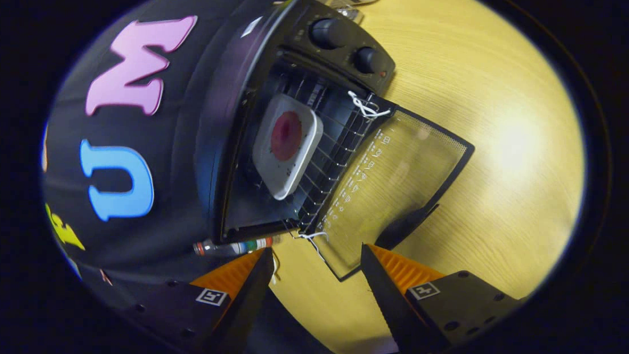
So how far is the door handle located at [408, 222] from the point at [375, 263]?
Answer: ~0.117 m
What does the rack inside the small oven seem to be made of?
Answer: It seems to be made of metal wire.
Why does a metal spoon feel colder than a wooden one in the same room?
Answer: Metal conducts heat away from your hand faster than wood does.
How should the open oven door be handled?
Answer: Move it gently by its handle and avoid pressing down on the glass.
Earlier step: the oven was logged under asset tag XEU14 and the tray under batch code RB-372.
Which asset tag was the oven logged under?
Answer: XEU14
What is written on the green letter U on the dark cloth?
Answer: The U is blue, not green.
